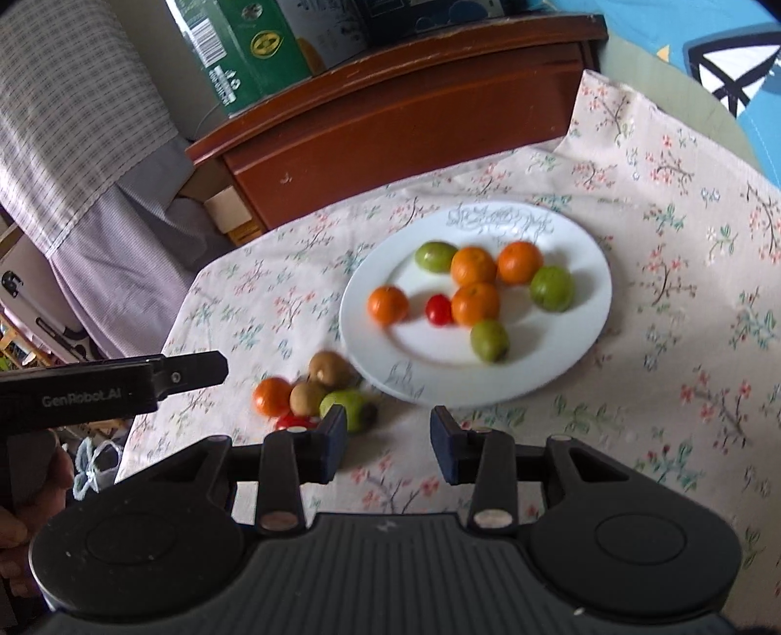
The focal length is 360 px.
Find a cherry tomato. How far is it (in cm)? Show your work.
Location: (438, 307)
Opposite edges: (436, 295), (440, 326)
Span in the image = √((440 − 436)² + (326 − 295)²) = 31 px
Physical span ≈ 2.2 cm
Distance = focal length × physical span / span in the image = 360 × 2.2 / 31 = 25.5 cm
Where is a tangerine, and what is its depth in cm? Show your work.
Location: (476, 303)
Opposite edges: (452, 311), (499, 296)
Span in the image = √((499 − 452)² + (311 − 296)²) = 49 px
Physical span ≈ 3.2 cm
Distance = focal length × physical span / span in the image = 360 × 3.2 / 49 = 23.5 cm
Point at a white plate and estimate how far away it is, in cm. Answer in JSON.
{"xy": [416, 362], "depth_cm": 23.2}
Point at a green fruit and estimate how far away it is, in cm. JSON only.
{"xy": [551, 287], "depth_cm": 20.7}
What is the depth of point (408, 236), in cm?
32.1
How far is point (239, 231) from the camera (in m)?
0.591
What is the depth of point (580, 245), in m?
0.240
